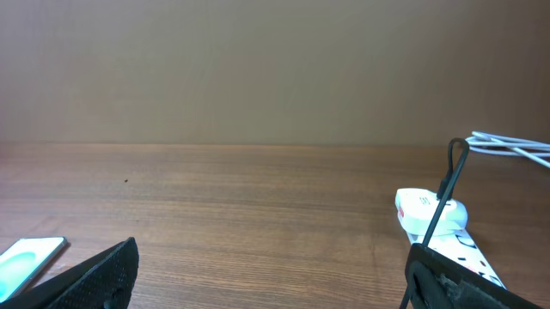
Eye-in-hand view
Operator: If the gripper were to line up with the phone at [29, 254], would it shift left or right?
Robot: Left, as far as I can tell.
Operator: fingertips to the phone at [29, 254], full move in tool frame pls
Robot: Move the gripper 30.6 centimetres left, 18.8 centimetres down and 18.9 centimetres forward.
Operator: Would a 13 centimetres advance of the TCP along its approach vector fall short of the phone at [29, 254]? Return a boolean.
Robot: True
